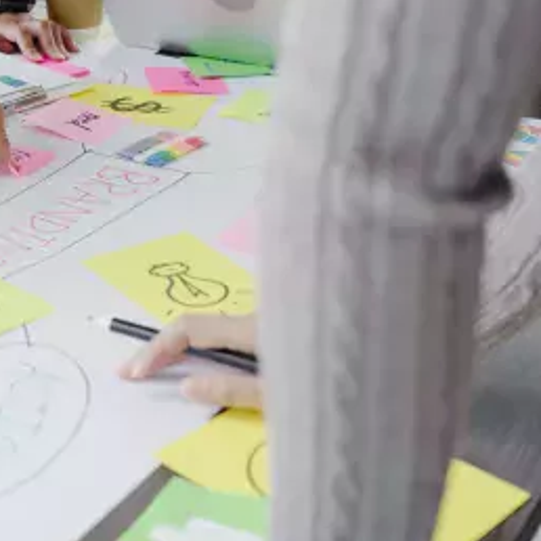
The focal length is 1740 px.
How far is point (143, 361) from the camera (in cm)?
105.8
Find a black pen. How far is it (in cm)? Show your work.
Location: (196, 353)
Opposite edges: (91, 319), (256, 368)
Apparent size = √((256 − 91)² + (368 − 319)²) = 172 px
Actual size ≈ 10.5 cm
Depth = focal length × actual size ÷ apparent size = 1740 × 10.5 ÷ 172 = 106.2 cm
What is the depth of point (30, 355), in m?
1.087
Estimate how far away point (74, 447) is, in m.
1.002
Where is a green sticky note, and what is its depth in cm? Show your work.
Location: (202, 531)
Opposite edges: (128, 529), (265, 533)
Apparent size = √((265 − 128)² + (533 − 529)²) = 137 px
Actual size ≈ 7.4 cm
Depth = focal length × actual size ÷ apparent size = 1740 × 7.4 ÷ 137 = 94.0 cm
